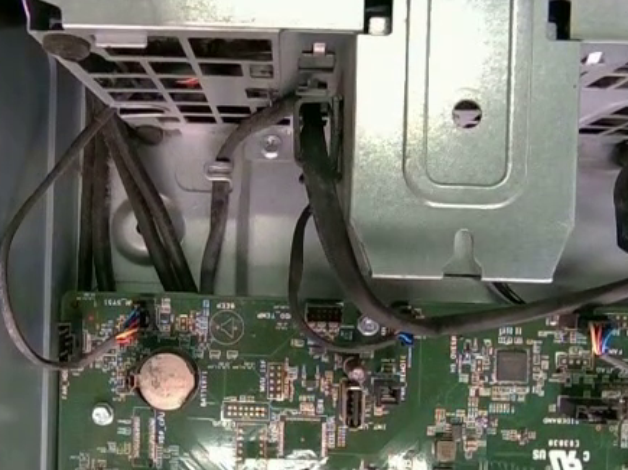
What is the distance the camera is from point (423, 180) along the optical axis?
0.407 ft

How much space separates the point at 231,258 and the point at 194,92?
6.8 centimetres

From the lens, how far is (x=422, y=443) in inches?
7.96

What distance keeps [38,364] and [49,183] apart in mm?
56

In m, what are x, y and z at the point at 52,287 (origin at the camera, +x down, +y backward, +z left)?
(0.019, -0.195, 0.092)

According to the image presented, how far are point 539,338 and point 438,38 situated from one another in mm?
125

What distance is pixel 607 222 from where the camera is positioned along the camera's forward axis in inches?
8.82

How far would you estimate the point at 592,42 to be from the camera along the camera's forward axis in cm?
13.0

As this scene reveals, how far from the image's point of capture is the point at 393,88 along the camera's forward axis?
125 mm

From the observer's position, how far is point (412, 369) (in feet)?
0.668

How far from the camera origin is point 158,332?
19.9 centimetres

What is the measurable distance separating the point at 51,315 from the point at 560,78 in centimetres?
17.0

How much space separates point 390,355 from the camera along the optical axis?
20.3 centimetres

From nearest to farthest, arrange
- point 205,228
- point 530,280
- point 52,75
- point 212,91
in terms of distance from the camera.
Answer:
point 530,280
point 212,91
point 52,75
point 205,228

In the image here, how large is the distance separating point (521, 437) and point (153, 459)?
132 mm

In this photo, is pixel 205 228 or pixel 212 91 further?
pixel 205 228

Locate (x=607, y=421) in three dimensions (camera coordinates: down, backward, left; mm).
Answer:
(65, -200, -102)

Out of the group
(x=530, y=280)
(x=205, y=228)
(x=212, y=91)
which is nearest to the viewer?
(x=530, y=280)

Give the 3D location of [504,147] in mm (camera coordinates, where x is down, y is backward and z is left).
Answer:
(-18, -125, -40)

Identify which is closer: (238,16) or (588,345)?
(238,16)

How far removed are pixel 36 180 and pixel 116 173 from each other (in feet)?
0.122

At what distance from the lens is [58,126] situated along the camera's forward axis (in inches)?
7.68

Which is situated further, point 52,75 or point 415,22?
point 52,75
